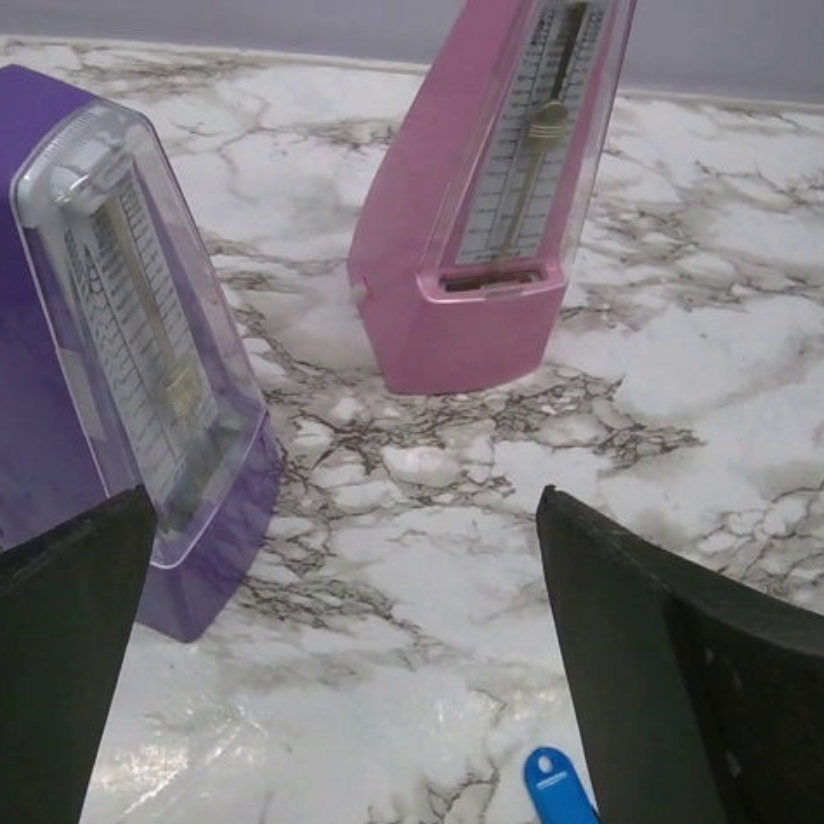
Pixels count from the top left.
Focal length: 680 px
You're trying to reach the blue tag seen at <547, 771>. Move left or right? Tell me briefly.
Relative to the end effector, the blue tag seen at <547, 771> falls on the right.

